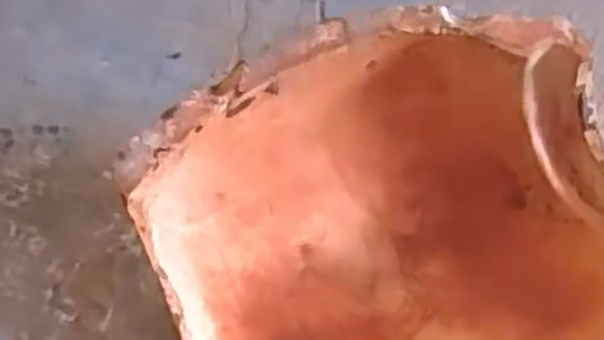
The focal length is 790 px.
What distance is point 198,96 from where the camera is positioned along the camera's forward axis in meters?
0.52

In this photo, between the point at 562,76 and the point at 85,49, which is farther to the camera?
the point at 85,49

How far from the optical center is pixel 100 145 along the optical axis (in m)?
0.66

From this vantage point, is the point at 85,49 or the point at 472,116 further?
the point at 85,49

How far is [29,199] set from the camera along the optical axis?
64.3cm

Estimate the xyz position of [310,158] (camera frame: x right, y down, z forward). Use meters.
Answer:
(0.006, -0.008, 0.590)

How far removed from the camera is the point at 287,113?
0.56m

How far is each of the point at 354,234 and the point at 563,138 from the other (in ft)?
0.57

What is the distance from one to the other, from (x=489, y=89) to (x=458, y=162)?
0.07 metres

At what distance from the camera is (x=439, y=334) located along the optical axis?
1.904 ft

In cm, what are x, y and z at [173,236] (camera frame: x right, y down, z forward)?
(-8.9, 4.6, 54.2)

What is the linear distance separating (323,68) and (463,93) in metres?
0.11

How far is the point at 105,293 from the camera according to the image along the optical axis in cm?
60.8

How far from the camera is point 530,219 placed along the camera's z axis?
1.912 feet

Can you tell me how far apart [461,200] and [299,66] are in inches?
6.84

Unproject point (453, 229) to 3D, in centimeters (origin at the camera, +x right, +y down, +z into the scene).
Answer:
(11.8, 4.7, 61.2)

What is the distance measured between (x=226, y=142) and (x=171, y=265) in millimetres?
94

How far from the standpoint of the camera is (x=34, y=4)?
73.0 centimetres

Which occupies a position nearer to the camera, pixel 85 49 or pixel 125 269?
pixel 125 269

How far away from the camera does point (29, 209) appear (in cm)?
64.0

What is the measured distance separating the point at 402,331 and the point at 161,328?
18.2cm
